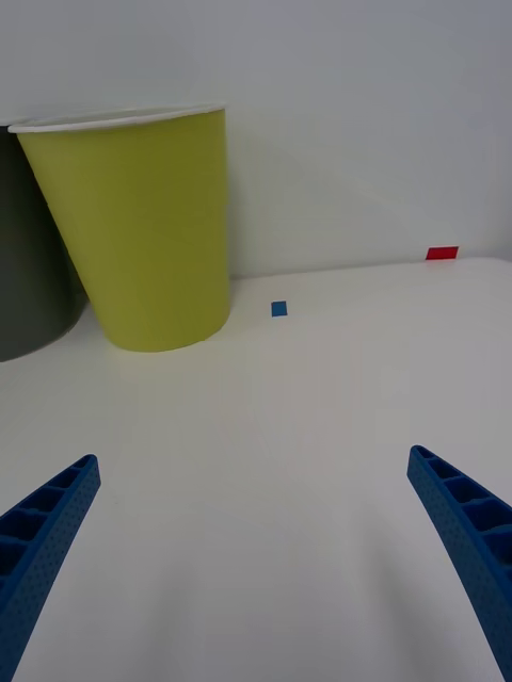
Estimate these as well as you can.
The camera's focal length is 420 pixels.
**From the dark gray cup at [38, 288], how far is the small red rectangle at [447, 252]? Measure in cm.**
54.6

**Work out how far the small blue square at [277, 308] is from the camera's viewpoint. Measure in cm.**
52.5

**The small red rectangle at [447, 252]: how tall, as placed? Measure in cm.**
1.7

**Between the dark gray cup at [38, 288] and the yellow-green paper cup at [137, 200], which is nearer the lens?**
yellow-green paper cup

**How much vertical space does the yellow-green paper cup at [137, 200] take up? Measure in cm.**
22.8

